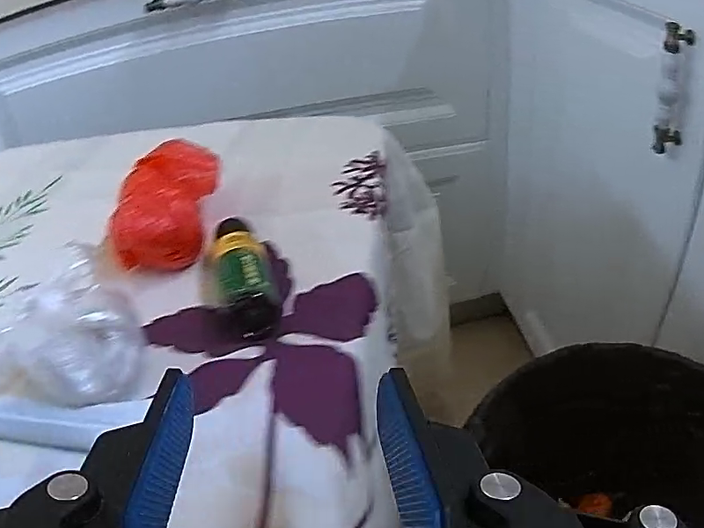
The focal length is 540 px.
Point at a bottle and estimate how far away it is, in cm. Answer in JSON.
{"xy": [245, 275], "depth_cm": 21.5}
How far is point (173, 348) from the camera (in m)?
0.22
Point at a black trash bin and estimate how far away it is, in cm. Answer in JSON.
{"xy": [636, 457], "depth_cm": 39.4}
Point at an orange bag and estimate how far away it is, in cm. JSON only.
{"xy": [165, 209], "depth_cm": 24.5}
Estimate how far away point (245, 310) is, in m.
0.21
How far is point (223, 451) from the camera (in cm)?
17.2
